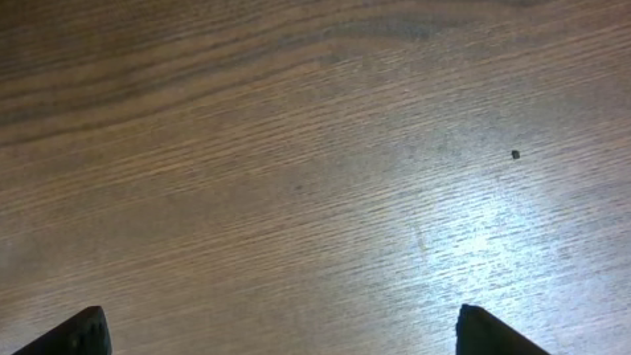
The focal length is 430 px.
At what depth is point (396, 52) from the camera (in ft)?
0.66

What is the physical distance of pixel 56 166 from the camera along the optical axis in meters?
0.19

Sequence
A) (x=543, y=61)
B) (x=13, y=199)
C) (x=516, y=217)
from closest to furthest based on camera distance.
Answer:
1. (x=13, y=199)
2. (x=543, y=61)
3. (x=516, y=217)

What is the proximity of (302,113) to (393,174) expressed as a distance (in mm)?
55

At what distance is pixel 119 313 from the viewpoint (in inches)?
8.44

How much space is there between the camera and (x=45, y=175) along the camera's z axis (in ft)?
0.62

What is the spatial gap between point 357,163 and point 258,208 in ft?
0.17

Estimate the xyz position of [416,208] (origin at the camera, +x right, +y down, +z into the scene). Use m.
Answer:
(0.050, 0.016, 0.224)

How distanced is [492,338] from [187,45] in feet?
0.53

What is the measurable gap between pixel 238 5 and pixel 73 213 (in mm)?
125

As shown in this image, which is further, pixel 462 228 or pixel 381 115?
pixel 462 228

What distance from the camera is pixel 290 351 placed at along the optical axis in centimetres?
23.6

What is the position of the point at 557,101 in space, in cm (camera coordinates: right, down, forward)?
(11.8, -3.7, 22.1)

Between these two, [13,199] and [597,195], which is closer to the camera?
[13,199]

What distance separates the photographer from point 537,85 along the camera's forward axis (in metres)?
0.22

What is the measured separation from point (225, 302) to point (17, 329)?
10.9 cm

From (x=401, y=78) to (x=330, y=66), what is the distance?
3.4 cm

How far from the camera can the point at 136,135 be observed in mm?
192

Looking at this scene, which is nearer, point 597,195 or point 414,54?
point 414,54

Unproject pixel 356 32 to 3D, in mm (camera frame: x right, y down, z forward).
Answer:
(18, -65, 196)

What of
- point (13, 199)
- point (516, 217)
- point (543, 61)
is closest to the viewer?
point (13, 199)

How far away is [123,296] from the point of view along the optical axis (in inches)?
8.35

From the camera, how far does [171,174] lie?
0.20m
